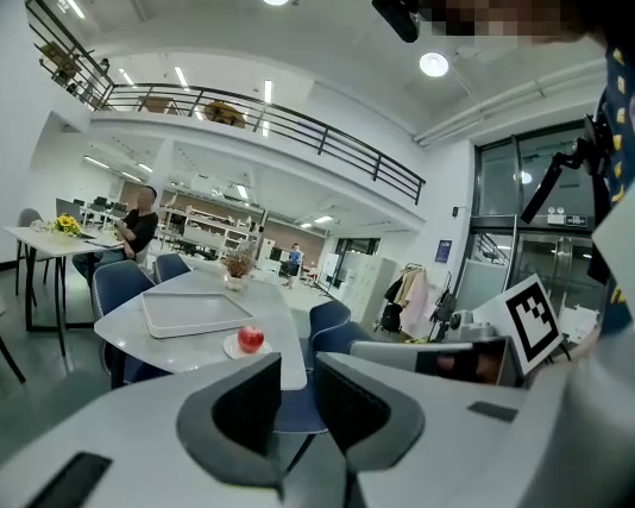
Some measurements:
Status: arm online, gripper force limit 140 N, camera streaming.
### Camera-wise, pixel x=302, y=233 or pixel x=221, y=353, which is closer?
I'd say pixel x=221, y=353.

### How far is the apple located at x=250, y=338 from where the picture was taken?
It's about 0.45 meters away.

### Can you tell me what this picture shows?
A robot gripper faces a white table with a tray and a red apple on it, in a bright open office with an upper-level balcony and a few people around.

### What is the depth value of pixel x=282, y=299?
Approximately 1.15 meters.

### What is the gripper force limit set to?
The gripper force limit is set to 140 N.

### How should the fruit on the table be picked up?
Gently, to avoid bruising it

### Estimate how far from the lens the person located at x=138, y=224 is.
Estimated at 1.26 meters.

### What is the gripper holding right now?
Nothing

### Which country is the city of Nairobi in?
Kenya

